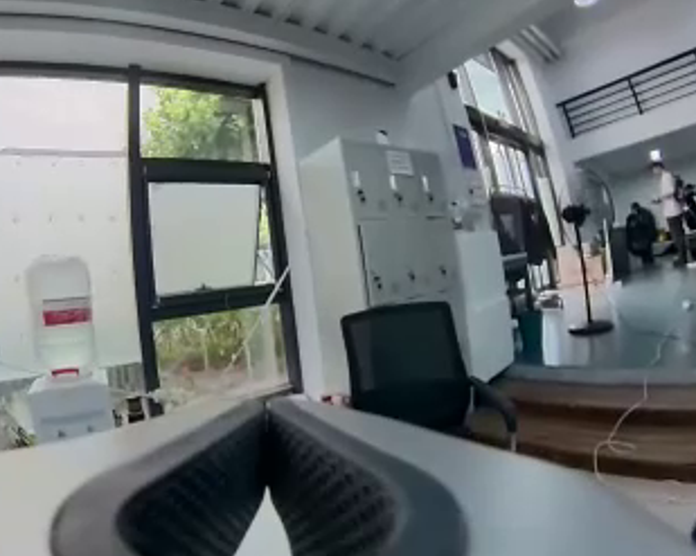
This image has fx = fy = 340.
1. For this image, is pixel (478, 77) less than 3 m away from the camera? Yes or no?
No.
2. Estimate how far from the lens pixel (176, 248) is.
1.83 m.
3. Find the distance between pixel (201, 127) and the camera.
1.95 m.
4. camera to pixel (393, 158) distance pls
1.97 m.
5. Depth-wise, how much farther is pixel (426, 129) than pixel (190, 354)?
1.16 m.
6. How far away from the viewer does pixel (366, 30) sit?
2.22 m.
